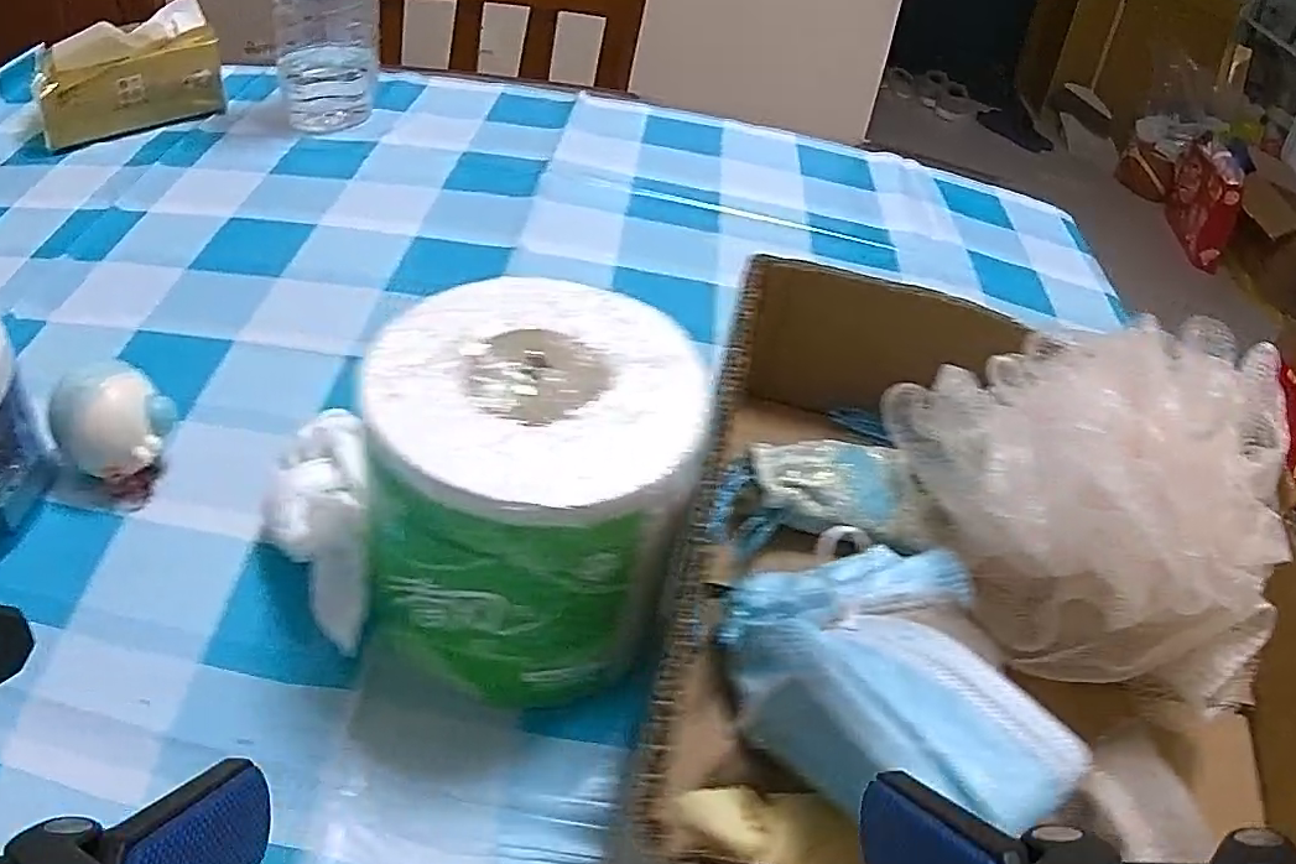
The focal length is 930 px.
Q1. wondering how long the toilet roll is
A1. 131 mm.

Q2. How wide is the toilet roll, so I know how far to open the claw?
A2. 85 mm.

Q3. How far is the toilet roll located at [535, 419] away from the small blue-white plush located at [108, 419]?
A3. 179 mm.

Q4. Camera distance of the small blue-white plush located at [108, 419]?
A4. 311 mm.

